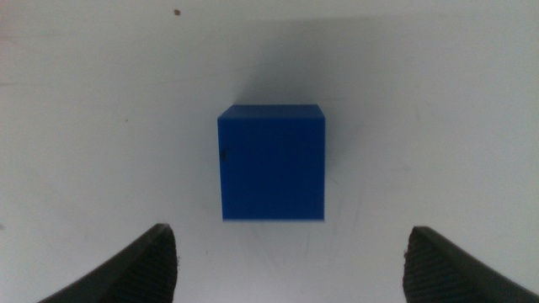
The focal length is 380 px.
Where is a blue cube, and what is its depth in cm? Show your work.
Pixel: (272, 135)
Edge pixels: (220, 162), (323, 162)
Size in the image = 323 - 220 = 103 px
Real size ≈ 4.8 cm
Distance from the camera = focal length · real size / size in the image = 380 · 4.8 / 103 = 17.7 cm
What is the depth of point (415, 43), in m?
0.20
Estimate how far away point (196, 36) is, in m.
0.20
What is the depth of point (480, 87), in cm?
20.8
